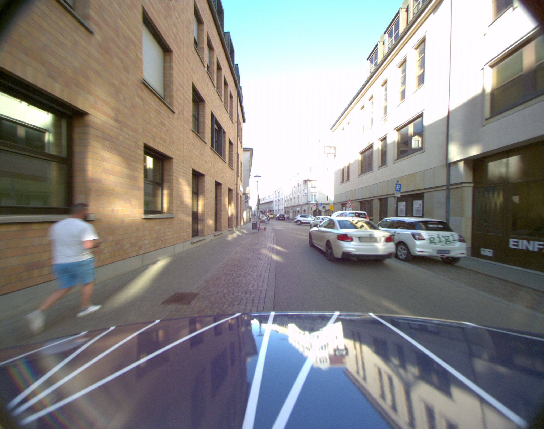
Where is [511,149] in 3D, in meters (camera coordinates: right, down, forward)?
(7.81, -2.21, 6.25)

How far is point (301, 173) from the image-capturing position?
39768mm

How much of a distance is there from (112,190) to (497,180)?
40.5 feet

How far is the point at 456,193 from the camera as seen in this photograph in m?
8.33

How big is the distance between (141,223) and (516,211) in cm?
1195

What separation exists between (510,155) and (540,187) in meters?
1.44

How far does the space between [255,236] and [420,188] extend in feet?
35.0

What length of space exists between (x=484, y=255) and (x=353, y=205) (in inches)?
436

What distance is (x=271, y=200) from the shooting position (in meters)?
73.7

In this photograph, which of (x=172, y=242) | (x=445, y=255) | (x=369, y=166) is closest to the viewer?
(x=445, y=255)

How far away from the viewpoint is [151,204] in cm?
678

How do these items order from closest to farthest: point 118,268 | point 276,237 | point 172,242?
point 118,268 → point 172,242 → point 276,237

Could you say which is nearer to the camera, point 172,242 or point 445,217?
point 172,242

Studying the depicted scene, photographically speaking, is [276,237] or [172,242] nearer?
[172,242]

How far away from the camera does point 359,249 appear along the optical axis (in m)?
4.82

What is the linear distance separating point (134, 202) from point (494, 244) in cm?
1226

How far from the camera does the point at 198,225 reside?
32.1ft

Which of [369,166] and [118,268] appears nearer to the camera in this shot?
[118,268]

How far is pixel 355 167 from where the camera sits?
1794 centimetres

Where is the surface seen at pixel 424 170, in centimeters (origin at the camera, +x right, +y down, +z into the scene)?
(794, -239, 999)

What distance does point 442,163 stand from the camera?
29.5 feet

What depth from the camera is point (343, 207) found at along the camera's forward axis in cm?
2127

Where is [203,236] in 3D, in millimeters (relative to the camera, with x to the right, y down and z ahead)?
(-3594, 1006, 9802)
